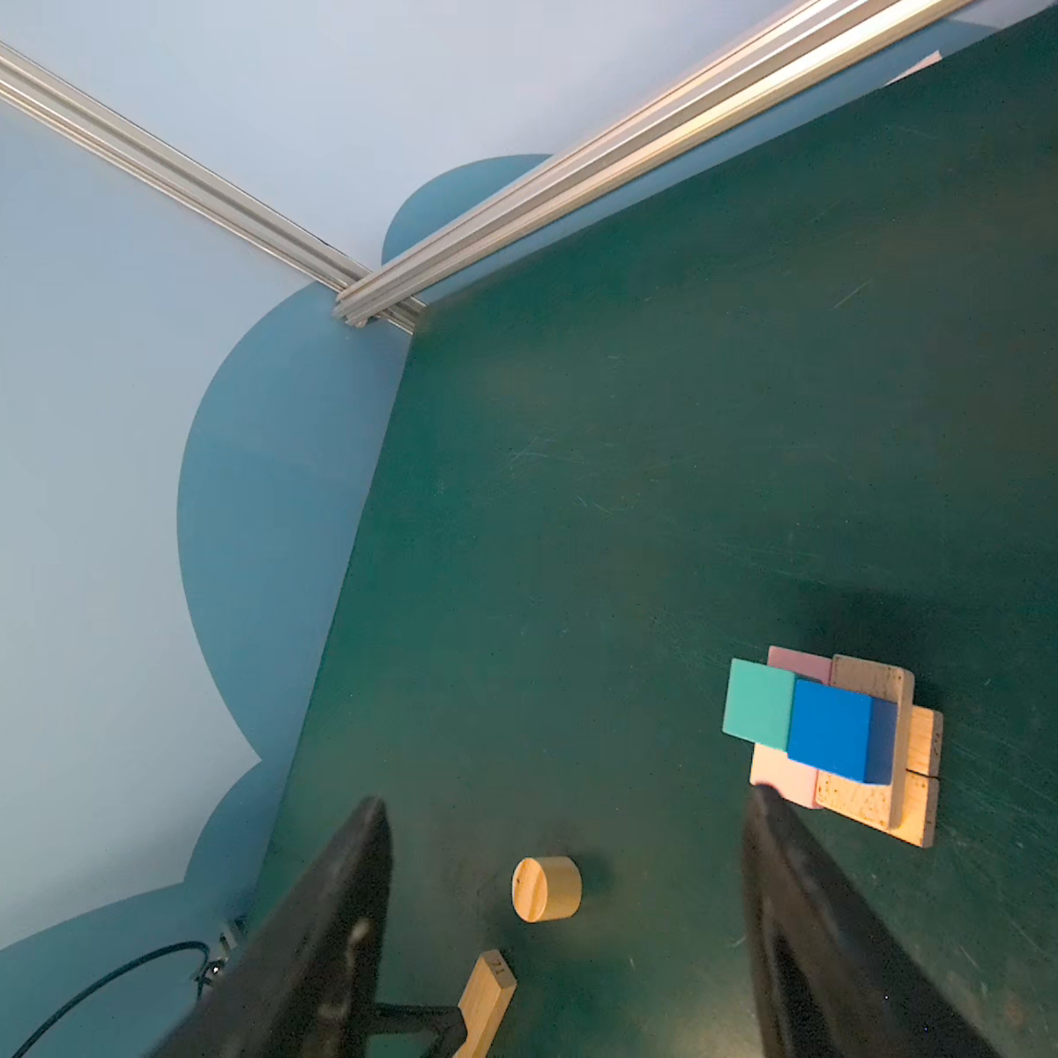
Query: Would a gripper moving from the teal cube at x=763, y=689 to the tan cylinder at x=546, y=879 need to go rightward in the frame?
Result: no
Query: A speaker who always confuses left and right asks for 'the left one' of the teal cube at x=763, y=689 and the tan cylinder at x=546, y=879 in this picture. Which do they actually want, the teal cube at x=763, y=689 or the tan cylinder at x=546, y=879?
Result: the teal cube
